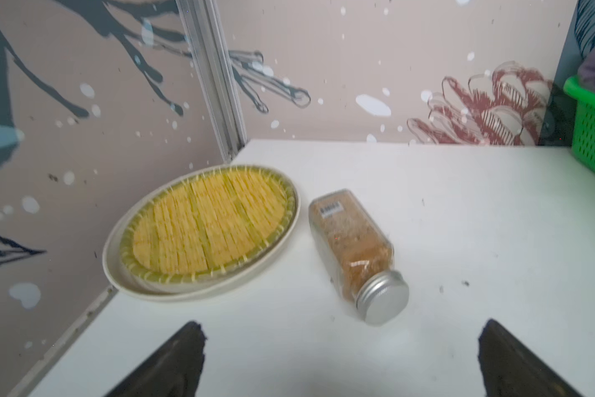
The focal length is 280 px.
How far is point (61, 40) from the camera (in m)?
0.278
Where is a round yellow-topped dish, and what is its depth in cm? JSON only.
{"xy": [216, 220], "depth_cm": 32.4}
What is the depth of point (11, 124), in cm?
24.4
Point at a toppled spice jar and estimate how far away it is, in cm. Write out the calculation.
Position in the image: (355, 250)
Edge pixels: (330, 194), (388, 319)
Apparent size = sqrt((388 - 330)**2 + (319 - 194)**2) = 138 px
True size ~ 11.6 cm
Distance from the camera = focal length * true size / apparent size = 280 * 11.6 / 138 = 23.5 cm
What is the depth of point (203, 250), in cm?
28.3
